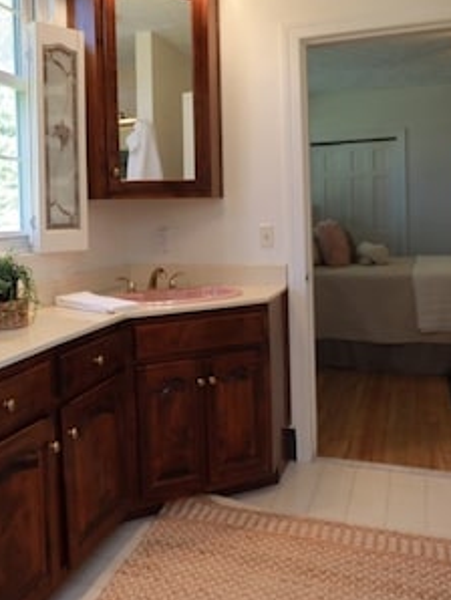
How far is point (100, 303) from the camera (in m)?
2.090
